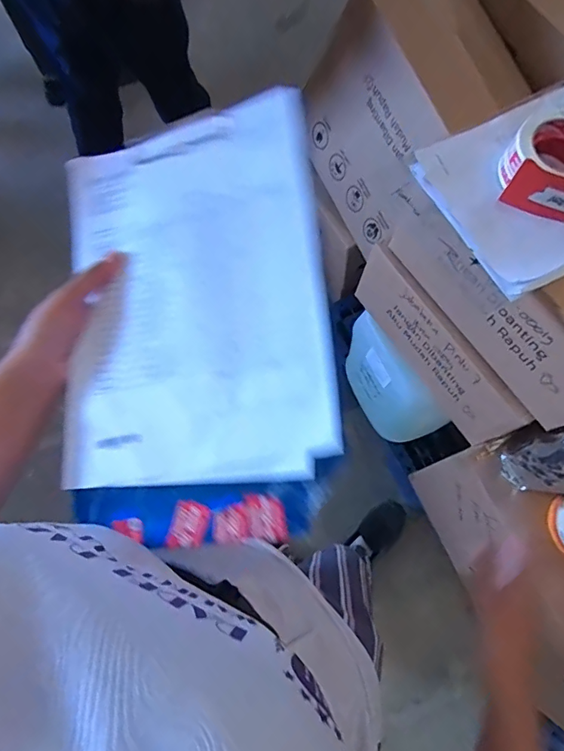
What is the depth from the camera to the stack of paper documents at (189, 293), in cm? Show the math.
Opposite edges: (204, 114), (204, 484)
True size across the view ≈ 29.2 cm
Apparent size = 484 − 114 = 370 px
Focal length ≈ 460 px
Distance = focal length × true size / apparent size = 460 × 29.2 / 370 = 36.3 cm
